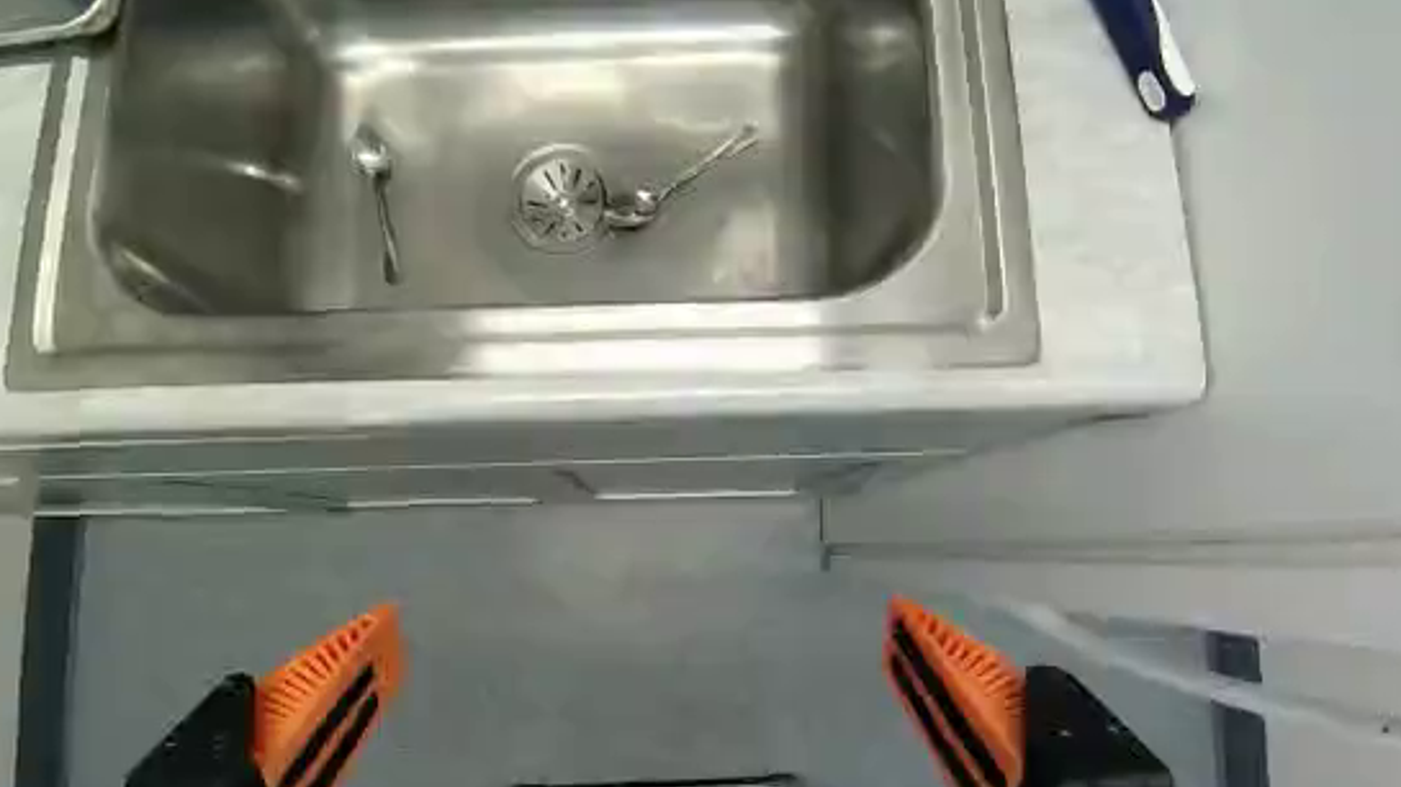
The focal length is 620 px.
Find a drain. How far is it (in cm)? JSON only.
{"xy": [559, 194], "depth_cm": 60.0}
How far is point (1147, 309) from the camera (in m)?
0.352
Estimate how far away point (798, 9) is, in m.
0.568
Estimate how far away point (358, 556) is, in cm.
121.3
